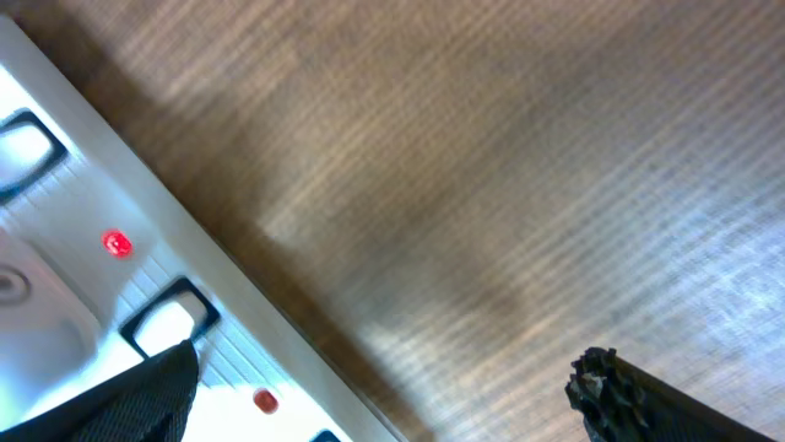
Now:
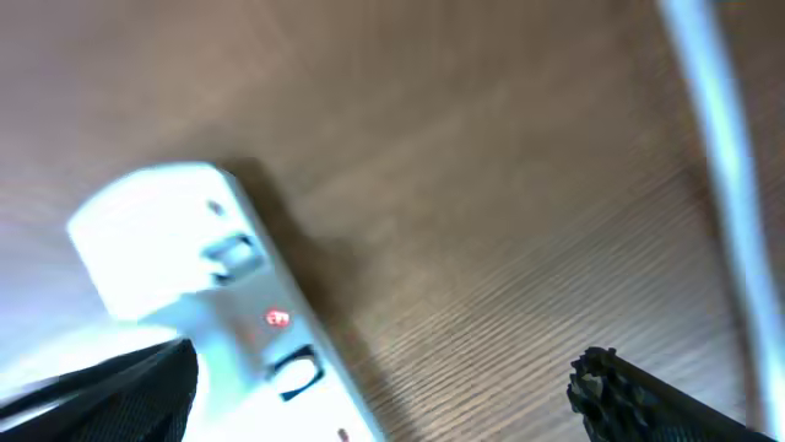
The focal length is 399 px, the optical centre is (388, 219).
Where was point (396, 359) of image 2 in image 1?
[341, 274]
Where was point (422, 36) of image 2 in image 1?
out of view
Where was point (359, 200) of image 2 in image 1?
[227, 19]
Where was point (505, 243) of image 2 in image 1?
[496, 52]
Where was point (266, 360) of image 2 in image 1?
[112, 313]
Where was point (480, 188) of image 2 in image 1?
out of view
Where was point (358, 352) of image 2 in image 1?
[281, 272]
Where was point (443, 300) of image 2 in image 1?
[399, 170]
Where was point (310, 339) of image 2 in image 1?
[182, 269]
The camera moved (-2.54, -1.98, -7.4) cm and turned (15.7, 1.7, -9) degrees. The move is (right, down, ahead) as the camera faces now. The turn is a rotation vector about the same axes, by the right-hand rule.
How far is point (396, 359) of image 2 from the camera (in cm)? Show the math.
Same point in image 1: (341, 274)
Lens distortion: small
Corrected for the turn = (341, 274) rotated by (-15.7, -1.7, 9) degrees = (307, 383)
Shift in x = 307 - 396 = -89 px
Pixels from centre = 307 - 388 = -81 px
Depth = (focal length * move right - pixels from centre * move ahead) / shift = (399 * (-2.54) - (-81) * (-7.4)) / (-89) = (-1013.46 - 599.4) / (-89) = -1612.86 / (-89) = 18.1 cm
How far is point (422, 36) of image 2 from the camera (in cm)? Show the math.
Same point in image 1: out of view, so can't triangulate
Depth by eye ~ 19.1 cm
